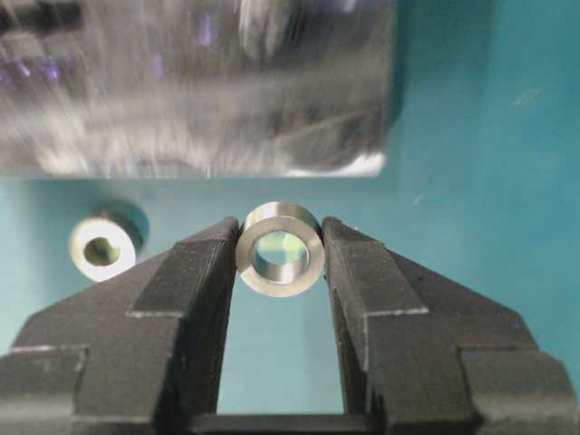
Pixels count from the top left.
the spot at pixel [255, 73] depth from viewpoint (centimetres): 18.5
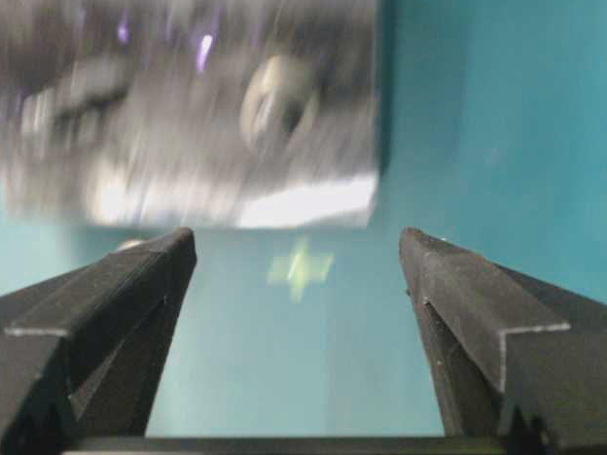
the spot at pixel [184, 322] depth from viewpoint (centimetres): 30.2
